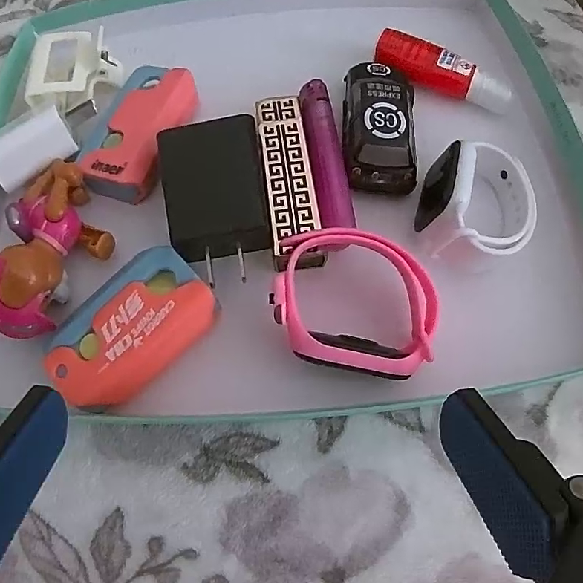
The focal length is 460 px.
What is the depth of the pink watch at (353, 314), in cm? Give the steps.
True size ≈ 5.0 cm
Edges: (343, 368), (370, 233)
Size in pixels = √((370 - 343)² + (368 - 233)²) = 138 px
Distance = focal length × true size / size in pixels = 460 × 5.0 / 138 = 16.7 cm
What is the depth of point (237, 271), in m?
0.193
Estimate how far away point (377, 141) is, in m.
0.176
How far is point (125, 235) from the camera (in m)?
0.205
